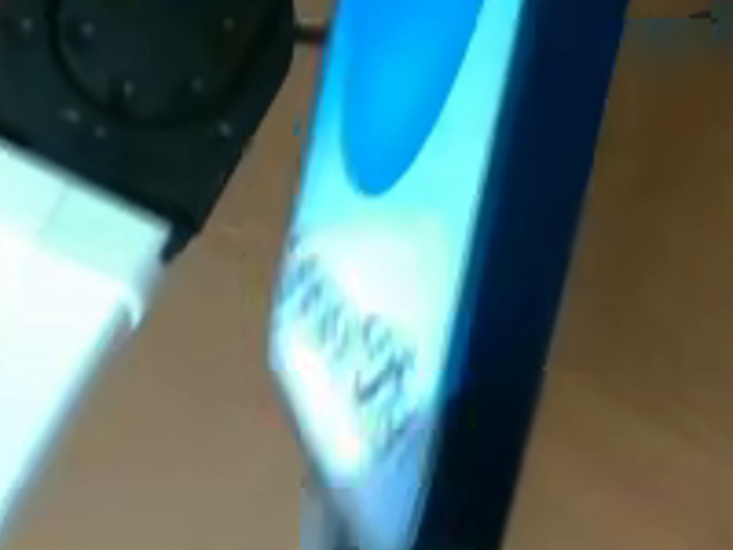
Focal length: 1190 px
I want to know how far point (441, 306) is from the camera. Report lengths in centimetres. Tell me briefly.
Point (441, 306) has a depth from the camera of 8.5 centimeters.
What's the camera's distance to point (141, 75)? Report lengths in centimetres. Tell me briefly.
The z-distance from the camera to point (141, 75) is 24.1 centimeters.
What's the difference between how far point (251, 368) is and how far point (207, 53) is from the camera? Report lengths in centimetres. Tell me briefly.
Along the optical axis, point (251, 368) is offset behind point (207, 53) by 66.6 centimeters.
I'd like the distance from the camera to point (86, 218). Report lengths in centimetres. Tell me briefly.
The range from the camera to point (86, 218) is 25.1 centimeters.
